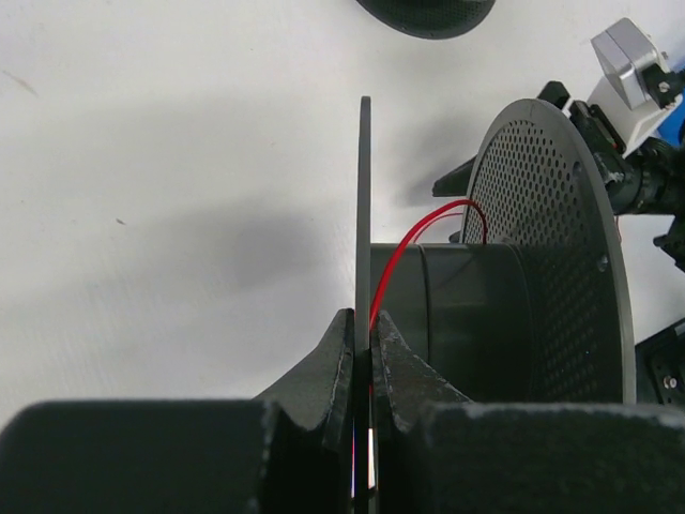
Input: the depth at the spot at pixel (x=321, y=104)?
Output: 41.6 cm, roughly.
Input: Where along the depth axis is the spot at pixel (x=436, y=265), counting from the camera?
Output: About 17.7 cm.
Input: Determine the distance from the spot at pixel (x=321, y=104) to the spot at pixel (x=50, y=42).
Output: I'd say 20.8 cm.
